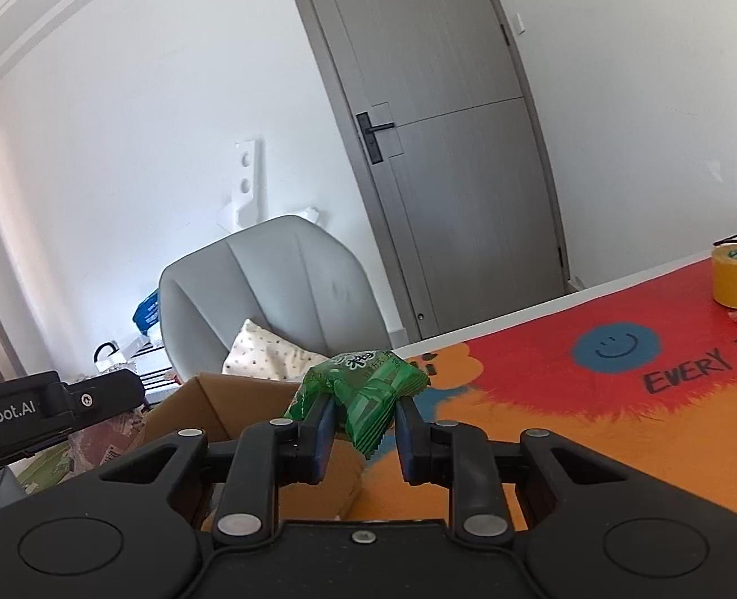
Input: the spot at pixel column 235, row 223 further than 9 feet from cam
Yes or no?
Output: No
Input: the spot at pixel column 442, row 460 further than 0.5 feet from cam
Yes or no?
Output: No
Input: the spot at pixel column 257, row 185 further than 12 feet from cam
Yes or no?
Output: No
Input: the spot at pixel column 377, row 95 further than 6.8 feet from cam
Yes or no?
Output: No
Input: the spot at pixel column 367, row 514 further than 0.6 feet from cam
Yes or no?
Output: Yes
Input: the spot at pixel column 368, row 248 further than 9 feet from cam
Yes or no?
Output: No
